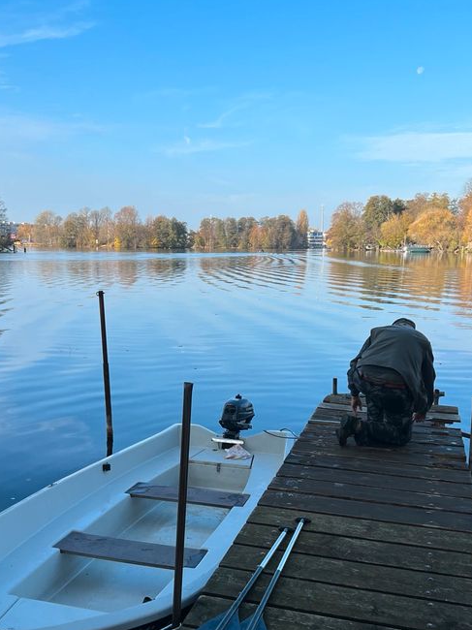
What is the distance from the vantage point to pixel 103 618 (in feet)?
11.2

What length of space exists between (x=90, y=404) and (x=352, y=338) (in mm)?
11191

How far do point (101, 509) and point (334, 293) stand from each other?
3142 centimetres

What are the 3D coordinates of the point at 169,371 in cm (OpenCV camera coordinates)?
(-176, 150, 1496)

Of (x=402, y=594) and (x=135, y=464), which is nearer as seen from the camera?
(x=402, y=594)

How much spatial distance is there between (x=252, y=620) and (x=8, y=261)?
78903 mm

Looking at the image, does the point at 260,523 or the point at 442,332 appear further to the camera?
the point at 442,332

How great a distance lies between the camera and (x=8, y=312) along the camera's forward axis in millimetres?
25609

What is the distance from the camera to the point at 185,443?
3744 millimetres

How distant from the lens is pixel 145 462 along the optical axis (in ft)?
23.5

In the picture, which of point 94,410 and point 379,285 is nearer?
point 94,410

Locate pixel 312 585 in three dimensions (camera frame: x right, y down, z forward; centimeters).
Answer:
(50, 176, 365)

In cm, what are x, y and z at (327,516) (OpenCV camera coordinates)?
(76, 169, 477)

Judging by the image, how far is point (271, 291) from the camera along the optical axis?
37.4 meters

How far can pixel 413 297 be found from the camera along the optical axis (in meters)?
33.0

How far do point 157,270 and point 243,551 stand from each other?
181ft

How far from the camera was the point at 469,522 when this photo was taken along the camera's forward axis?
186 inches

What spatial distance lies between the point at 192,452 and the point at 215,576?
4107 millimetres

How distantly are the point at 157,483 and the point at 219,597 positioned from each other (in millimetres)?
3411

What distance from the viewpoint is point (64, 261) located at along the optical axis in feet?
256

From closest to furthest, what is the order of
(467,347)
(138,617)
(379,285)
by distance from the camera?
(138,617)
(467,347)
(379,285)

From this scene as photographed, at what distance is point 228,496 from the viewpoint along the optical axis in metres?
6.12

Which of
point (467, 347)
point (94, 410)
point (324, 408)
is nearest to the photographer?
point (324, 408)
